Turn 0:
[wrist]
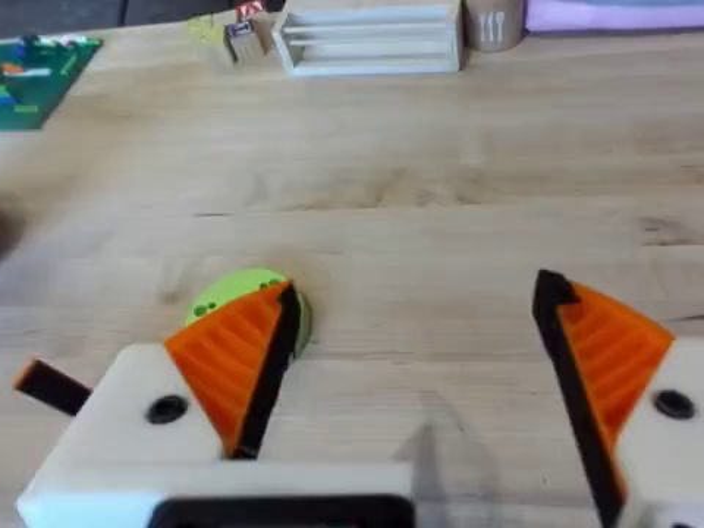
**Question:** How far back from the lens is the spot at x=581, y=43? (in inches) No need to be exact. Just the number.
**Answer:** 20

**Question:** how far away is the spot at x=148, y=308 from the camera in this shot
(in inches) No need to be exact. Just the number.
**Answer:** 18

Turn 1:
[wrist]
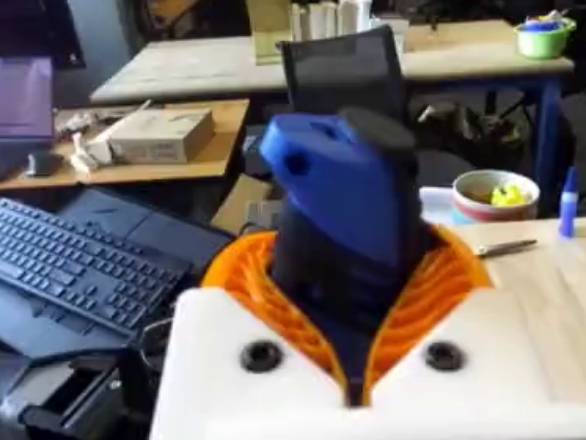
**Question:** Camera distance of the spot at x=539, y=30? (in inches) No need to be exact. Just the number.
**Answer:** 90

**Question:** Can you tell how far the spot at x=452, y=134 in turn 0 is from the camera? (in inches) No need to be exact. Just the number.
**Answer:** 19

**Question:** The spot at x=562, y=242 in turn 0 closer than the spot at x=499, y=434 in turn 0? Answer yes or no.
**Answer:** no

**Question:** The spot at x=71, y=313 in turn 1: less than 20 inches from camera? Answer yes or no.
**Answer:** no

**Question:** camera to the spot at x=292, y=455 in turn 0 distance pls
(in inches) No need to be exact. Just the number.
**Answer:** 14

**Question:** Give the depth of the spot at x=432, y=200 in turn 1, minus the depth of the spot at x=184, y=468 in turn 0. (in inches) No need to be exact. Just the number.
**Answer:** 40

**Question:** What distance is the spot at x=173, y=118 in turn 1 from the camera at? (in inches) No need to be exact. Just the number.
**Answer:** 70

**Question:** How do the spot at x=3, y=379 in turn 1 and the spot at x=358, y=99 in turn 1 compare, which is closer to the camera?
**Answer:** spot at x=3, y=379 in turn 1

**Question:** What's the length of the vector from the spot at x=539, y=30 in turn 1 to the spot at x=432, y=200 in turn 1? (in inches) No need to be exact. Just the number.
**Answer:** 62

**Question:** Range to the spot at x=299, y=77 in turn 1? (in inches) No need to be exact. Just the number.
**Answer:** 88

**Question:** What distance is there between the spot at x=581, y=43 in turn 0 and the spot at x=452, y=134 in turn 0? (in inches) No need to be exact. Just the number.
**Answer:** 7

